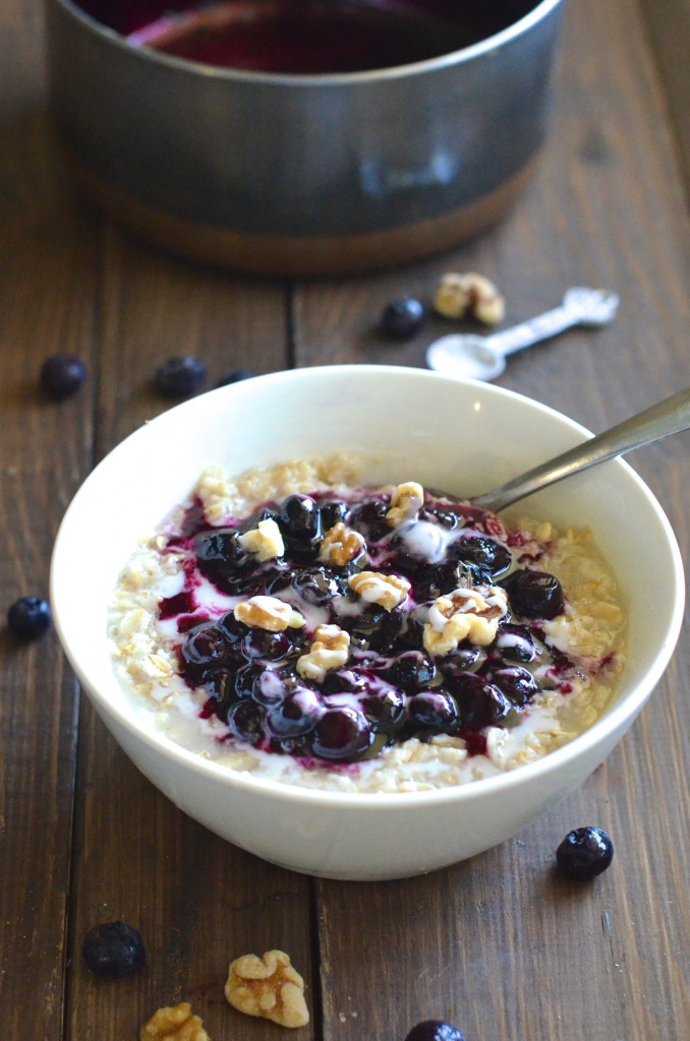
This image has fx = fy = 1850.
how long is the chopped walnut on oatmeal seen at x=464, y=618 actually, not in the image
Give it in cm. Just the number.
2.2
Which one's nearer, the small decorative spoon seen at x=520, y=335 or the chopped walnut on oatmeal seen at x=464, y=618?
chopped walnut on oatmeal
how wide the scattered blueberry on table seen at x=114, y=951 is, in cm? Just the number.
1.4
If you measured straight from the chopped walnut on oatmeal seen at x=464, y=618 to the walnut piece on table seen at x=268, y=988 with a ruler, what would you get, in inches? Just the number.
3.7
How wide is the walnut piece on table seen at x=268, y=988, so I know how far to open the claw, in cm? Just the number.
2.1
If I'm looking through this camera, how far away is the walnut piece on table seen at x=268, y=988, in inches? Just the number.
16.4
